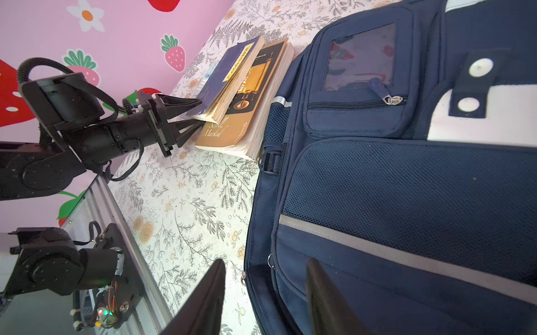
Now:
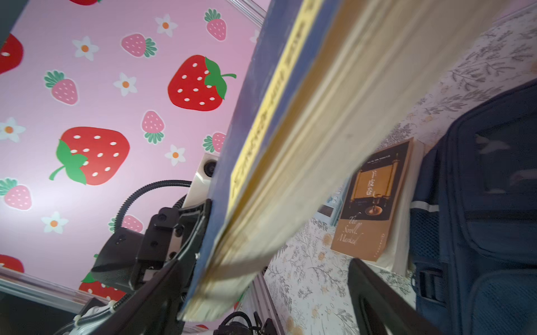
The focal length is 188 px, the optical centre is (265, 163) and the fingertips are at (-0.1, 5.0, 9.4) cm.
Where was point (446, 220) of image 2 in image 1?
[295, 111]
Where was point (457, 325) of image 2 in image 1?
[282, 184]
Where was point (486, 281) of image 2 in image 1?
[307, 149]
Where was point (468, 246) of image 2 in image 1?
[303, 128]
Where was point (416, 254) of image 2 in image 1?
[267, 139]
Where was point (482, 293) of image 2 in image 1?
[303, 157]
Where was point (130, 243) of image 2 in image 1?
out of view
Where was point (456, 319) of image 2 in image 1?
[282, 180]
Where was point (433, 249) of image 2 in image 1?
[280, 135]
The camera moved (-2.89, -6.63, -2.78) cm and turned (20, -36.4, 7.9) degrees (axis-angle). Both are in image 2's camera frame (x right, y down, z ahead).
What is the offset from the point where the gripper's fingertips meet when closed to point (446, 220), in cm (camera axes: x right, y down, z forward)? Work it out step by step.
Match in image 1: (295, 111)
Lens distortion: small, but non-square pixels can throw off triangulation
Depth by eye ≈ 22.9 cm
Right of the camera ≈ 22.2 cm
Down from the camera ≈ 6.5 cm
From the fingertips = (right, down, depth) - fingertips = (22.2, 6.5, 22.9) - (-0.1, 5.0, 9.4) = (22.3, 1.5, 13.5) cm
Between the fingers? no
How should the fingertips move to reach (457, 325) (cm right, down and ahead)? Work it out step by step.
Match in image 1: (282, 184)
Lens distortion: small, but non-square pixels can throw off triangulation
Depth by eye ≈ 18.8 cm
Right of the camera ≈ 19.3 cm
Down from the camera ≈ 15.3 cm
From the fingertips = (right, down, depth) - fingertips = (19.3, 15.3, 18.8) - (-0.1, 5.0, 9.4) = (19.4, 10.3, 9.4) cm
Between the fingers? no
